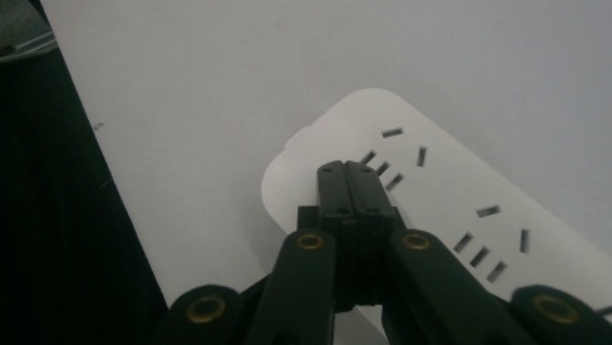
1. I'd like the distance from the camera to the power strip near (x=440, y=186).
112 mm, roughly.
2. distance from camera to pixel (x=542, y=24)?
Looks like 172 mm.
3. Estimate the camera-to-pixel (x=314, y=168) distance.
It's roughly 117 mm from the lens.
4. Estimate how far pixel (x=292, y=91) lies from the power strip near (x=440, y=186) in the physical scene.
Just about 89 mm.
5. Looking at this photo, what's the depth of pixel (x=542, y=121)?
152 mm or so.
